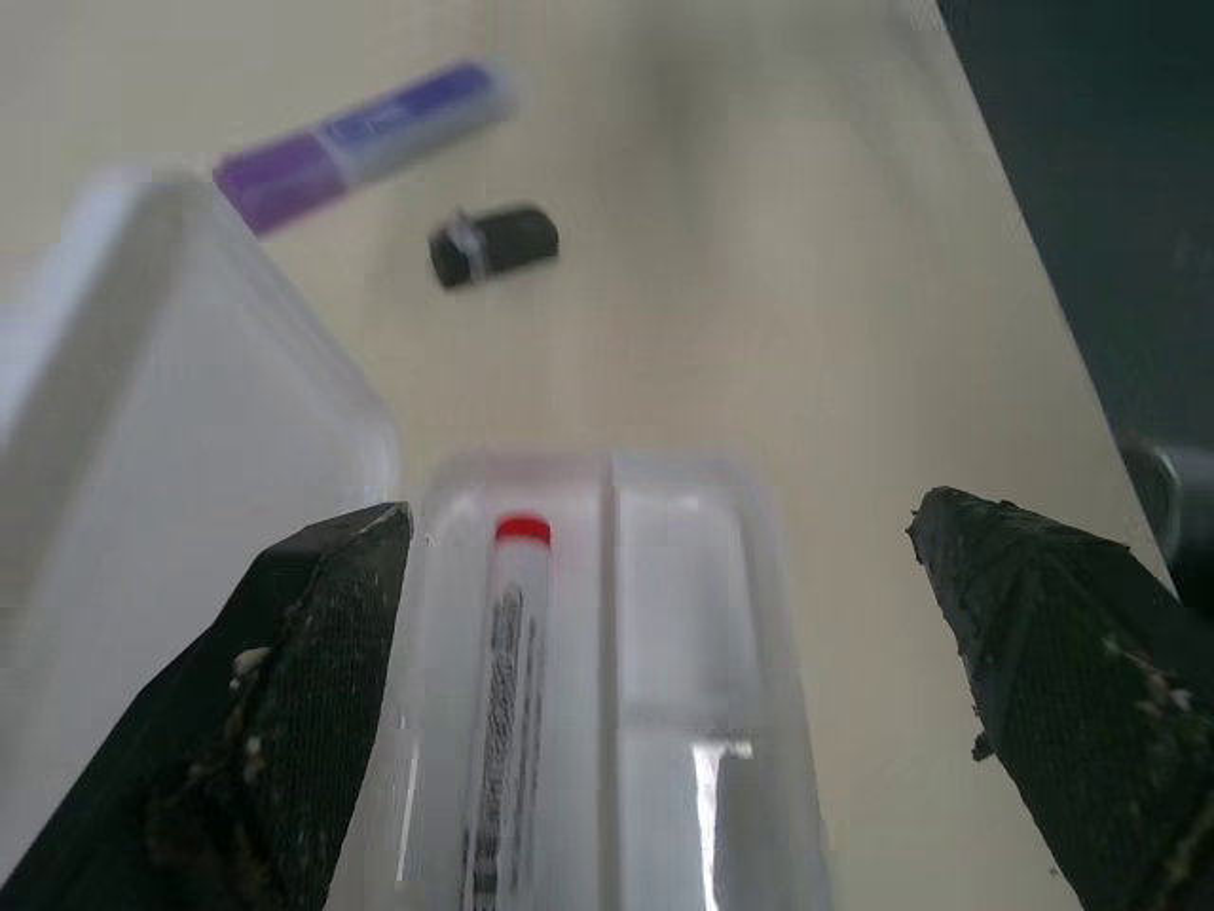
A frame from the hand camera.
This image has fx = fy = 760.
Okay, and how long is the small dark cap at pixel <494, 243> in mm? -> 39
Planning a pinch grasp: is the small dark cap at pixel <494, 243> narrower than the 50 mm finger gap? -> yes
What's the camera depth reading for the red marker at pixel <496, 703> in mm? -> 164
